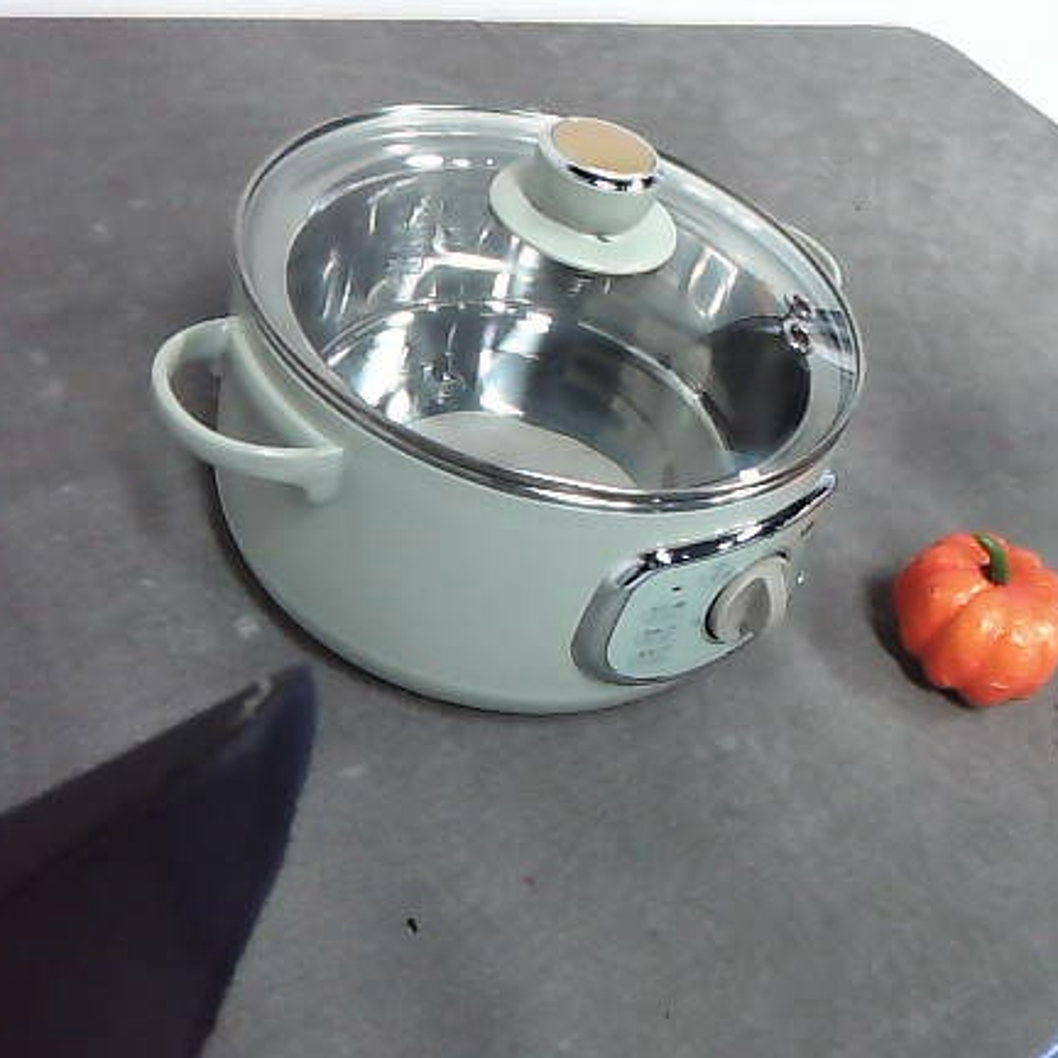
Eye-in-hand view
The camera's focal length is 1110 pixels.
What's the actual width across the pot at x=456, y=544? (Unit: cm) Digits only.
22
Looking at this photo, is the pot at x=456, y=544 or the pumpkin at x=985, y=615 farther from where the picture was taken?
pumpkin
